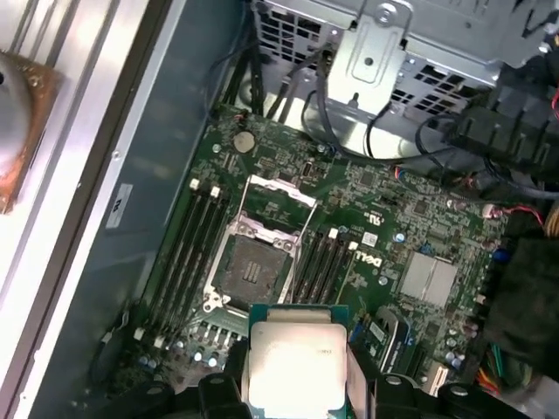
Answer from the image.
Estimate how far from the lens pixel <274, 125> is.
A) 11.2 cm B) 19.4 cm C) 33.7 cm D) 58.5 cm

C) 33.7 cm

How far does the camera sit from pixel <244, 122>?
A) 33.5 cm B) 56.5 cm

A) 33.5 cm

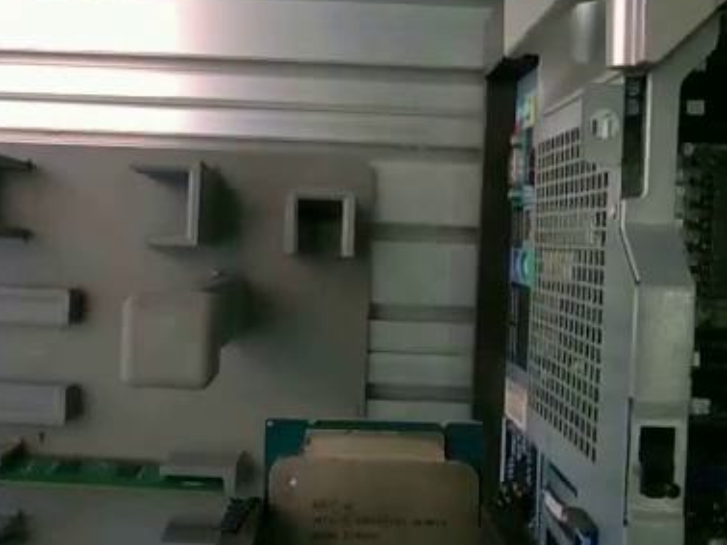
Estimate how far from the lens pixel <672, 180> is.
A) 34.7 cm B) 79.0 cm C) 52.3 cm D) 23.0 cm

D) 23.0 cm

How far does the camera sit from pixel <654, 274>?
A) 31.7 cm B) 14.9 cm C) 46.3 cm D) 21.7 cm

D) 21.7 cm

